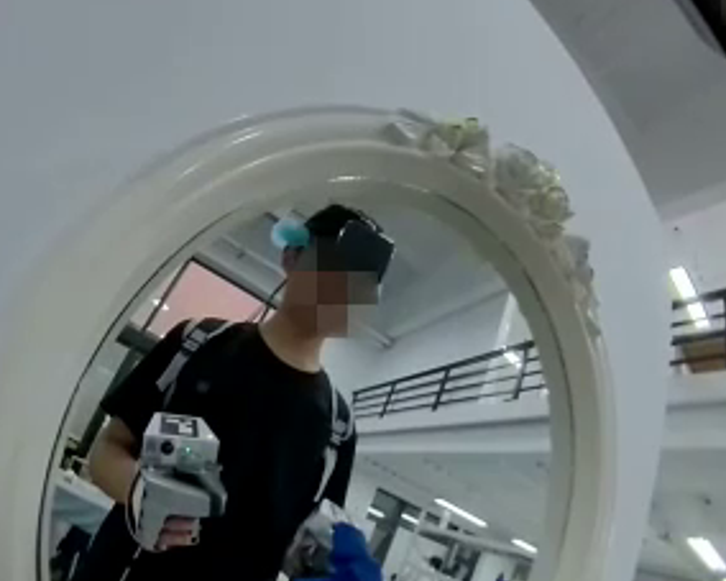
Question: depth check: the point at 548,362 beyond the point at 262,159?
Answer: Yep.

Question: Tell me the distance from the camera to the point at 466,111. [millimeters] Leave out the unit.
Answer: 442

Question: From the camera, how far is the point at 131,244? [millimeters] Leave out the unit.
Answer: 205

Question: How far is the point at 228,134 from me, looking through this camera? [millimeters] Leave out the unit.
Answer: 258

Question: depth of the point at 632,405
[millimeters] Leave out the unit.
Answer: 501

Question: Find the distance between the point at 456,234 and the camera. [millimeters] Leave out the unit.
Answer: 420

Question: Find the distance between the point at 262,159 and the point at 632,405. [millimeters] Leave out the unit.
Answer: 577

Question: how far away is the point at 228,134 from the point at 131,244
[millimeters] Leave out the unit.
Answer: 100

